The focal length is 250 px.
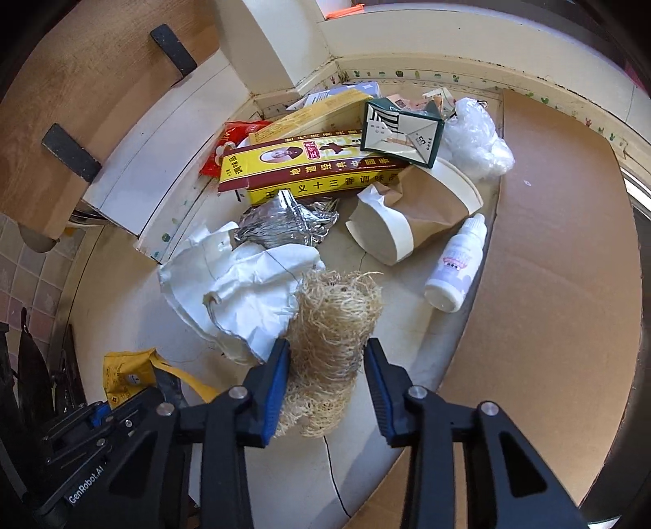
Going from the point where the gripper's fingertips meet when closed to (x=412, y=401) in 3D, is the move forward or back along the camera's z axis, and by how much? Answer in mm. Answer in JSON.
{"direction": "back", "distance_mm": 58}

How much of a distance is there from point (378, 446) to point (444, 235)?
0.133 meters

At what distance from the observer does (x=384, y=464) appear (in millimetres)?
108

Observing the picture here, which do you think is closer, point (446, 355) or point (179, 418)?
point (179, 418)

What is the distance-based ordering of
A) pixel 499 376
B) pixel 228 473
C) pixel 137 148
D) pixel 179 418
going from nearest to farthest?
pixel 228 473, pixel 179 418, pixel 499 376, pixel 137 148

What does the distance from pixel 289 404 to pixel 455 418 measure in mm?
77

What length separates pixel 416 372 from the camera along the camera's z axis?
124 mm

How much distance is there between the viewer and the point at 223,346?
4.73 inches

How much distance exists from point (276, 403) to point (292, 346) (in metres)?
0.032

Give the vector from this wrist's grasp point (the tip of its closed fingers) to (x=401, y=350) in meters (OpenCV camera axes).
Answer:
(0.041, 0.003, 0.002)

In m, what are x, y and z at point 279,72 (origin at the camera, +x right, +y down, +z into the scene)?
(-0.055, -0.250, 0.221)

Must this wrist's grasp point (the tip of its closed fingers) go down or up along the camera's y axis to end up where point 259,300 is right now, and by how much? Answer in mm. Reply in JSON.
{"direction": "up", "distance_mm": 26}

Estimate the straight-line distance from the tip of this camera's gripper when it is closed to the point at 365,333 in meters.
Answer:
0.032

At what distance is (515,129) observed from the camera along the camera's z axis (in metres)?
0.144

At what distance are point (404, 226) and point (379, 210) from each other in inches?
0.60

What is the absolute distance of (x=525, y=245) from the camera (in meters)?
0.116

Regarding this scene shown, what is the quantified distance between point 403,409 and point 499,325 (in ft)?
0.261

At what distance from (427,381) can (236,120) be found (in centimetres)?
35.2

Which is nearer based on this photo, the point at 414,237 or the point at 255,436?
the point at 255,436

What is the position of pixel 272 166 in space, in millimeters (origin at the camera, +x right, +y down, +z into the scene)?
(-35, -76, 153)

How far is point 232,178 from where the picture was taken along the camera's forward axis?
0.150 m

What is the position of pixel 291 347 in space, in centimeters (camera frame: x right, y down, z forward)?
(-1.6, 3.2, 11.2)

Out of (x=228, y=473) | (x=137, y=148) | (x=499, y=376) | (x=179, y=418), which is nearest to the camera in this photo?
(x=228, y=473)

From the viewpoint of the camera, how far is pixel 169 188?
0.790 feet

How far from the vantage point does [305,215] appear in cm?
14.8

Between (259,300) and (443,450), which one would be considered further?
(259,300)

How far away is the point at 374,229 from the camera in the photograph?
0.452ft
